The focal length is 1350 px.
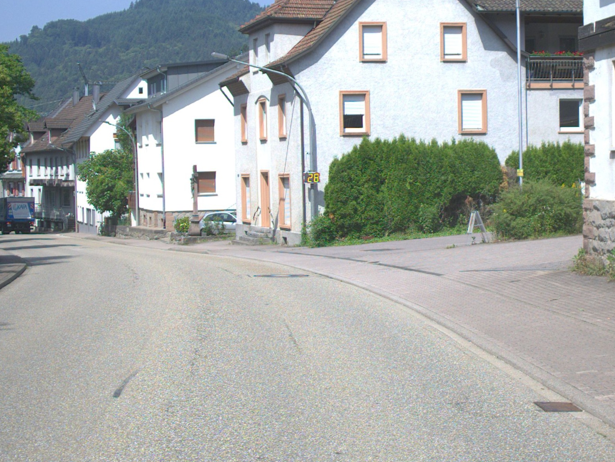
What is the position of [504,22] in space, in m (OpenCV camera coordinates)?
(7.96, -8.35, 54.24)

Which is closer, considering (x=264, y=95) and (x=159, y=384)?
(x=159, y=384)

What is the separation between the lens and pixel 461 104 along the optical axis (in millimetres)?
54192

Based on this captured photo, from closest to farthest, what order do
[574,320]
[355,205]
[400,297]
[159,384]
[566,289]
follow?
1. [159,384]
2. [574,320]
3. [566,289]
4. [400,297]
5. [355,205]

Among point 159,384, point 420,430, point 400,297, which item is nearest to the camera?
point 420,430

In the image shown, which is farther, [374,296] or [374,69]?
[374,69]

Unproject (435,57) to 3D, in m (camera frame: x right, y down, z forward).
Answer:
(5.13, -6.91, 53.89)

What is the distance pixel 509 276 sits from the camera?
2356cm

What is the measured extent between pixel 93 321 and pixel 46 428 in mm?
8942

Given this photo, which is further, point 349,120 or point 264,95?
point 264,95

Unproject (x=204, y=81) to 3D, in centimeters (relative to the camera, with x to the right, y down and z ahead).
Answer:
(-582, -840, 7635)

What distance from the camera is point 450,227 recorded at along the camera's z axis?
4925 cm

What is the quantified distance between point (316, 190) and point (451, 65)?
7.52 m

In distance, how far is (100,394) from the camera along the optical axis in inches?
436

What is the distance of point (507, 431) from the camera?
935 centimetres

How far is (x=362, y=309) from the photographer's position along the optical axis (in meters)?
20.1

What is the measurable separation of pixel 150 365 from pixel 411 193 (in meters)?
36.2

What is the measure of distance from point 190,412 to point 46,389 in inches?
80.2

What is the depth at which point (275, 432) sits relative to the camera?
9.24 metres

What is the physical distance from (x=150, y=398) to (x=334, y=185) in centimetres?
4242

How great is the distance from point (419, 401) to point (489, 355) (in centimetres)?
338

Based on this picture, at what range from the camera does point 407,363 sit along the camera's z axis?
13.2m

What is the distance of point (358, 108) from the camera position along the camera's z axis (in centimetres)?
5329
